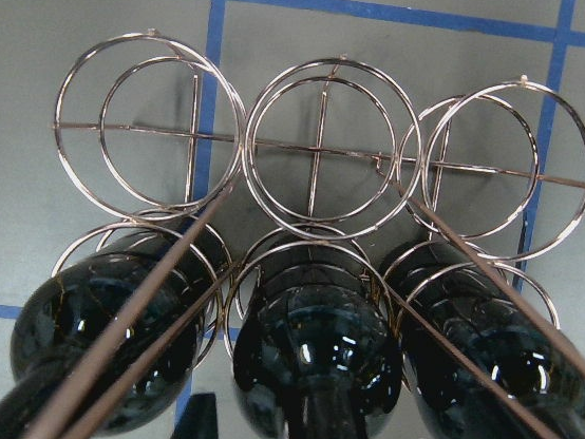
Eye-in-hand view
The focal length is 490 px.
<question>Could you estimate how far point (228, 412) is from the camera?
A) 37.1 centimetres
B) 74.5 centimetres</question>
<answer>A</answer>
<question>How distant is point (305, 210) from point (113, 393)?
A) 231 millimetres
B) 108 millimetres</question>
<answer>A</answer>
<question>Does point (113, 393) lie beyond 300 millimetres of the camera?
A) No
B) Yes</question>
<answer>A</answer>
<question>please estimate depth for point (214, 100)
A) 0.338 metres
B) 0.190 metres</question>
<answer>A</answer>
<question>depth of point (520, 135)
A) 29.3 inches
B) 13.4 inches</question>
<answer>B</answer>
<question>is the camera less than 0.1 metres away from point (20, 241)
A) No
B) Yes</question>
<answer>A</answer>
